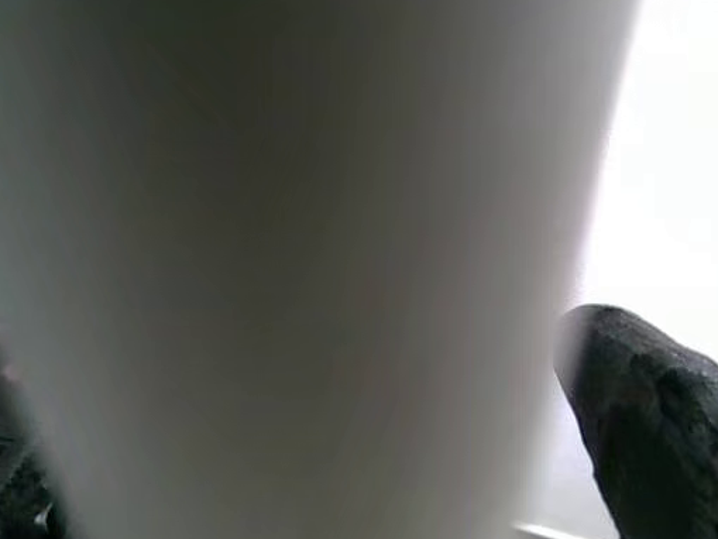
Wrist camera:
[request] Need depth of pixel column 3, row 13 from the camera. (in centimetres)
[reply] It's about 5.9 cm away.
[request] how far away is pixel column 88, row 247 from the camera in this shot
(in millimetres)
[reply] It's roughly 61 mm from the lens.
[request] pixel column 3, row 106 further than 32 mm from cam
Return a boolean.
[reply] True
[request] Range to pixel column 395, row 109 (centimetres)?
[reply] Roughly 6.3 cm.
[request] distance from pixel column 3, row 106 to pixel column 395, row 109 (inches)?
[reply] Looks like 1.7 in.
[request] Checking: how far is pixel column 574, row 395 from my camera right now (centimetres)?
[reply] The depth is 8.8 cm.
